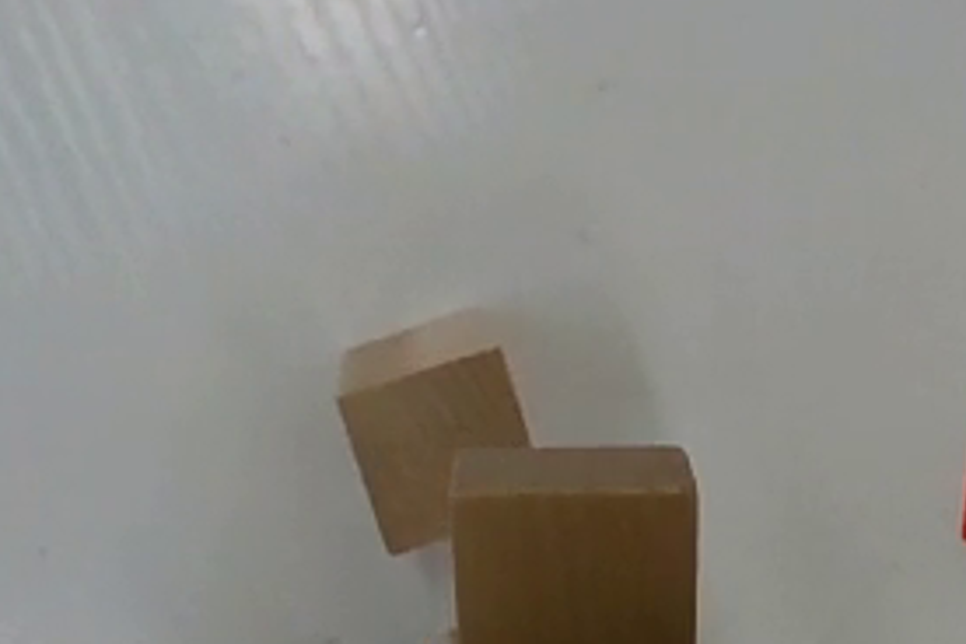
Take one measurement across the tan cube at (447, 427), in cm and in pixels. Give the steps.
Real span ~ 2.4 cm
Opposite edges: (355, 458), (518, 404)
Apparent span = sqrt((518 - 355)**2 + (458 - 404)**2) = 172 px
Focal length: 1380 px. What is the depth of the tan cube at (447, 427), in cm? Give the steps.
Distance = focal length * real span / apparent span = 1380 * 2.4 / 172 = 19.3 cm
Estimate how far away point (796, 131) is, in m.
0.24
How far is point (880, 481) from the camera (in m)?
0.26
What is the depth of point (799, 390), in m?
0.25
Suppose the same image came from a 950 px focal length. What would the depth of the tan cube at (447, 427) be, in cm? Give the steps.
Distance = focal length * real span / apparent span = 950 * 2.4 / 172 = 13.3 cm
